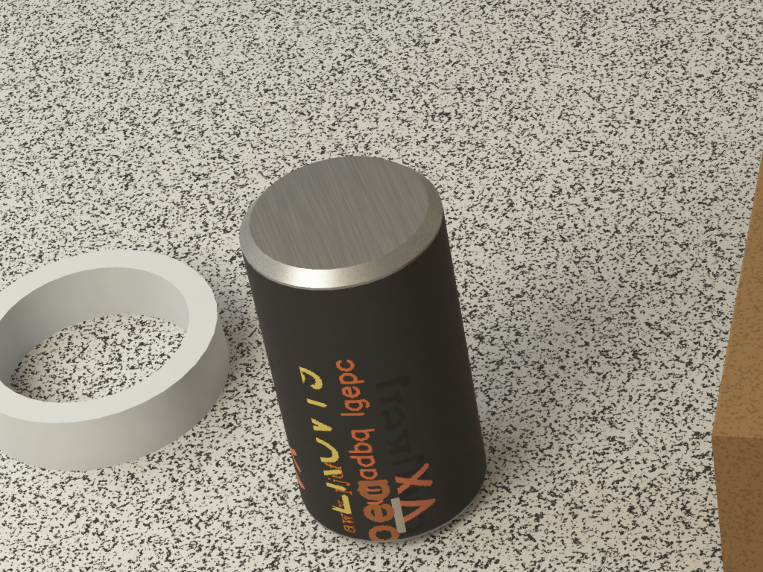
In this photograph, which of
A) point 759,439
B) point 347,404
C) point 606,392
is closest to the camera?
point 759,439

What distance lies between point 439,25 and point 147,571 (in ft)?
1.088

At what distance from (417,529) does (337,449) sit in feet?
0.148

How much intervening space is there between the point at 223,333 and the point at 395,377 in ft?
0.480

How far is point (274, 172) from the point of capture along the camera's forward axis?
39.49 inches

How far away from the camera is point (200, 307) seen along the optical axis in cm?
90.4

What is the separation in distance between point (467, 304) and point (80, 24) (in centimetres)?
28.7

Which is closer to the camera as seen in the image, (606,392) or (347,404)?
(347,404)

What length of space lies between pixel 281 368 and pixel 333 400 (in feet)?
0.068

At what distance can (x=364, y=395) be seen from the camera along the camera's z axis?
0.781 metres

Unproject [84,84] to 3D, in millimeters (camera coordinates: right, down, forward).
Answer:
(-131, -89, 1075)

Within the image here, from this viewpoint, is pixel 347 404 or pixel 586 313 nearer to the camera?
pixel 347 404

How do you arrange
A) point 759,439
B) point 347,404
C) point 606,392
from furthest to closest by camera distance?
point 606,392, point 347,404, point 759,439

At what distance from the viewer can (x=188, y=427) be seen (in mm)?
888

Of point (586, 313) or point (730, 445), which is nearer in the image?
point (730, 445)

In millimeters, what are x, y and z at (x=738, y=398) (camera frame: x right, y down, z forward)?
(109, 34, 743)

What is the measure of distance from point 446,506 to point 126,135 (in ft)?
0.951

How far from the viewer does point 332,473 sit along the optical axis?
0.809m

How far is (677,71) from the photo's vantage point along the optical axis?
101.5 cm

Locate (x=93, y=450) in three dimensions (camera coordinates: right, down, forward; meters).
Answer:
(-0.104, 0.059, 0.875)

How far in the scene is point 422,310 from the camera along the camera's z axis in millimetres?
771

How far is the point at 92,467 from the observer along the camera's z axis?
2.888 ft

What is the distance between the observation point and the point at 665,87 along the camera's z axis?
100.7 centimetres
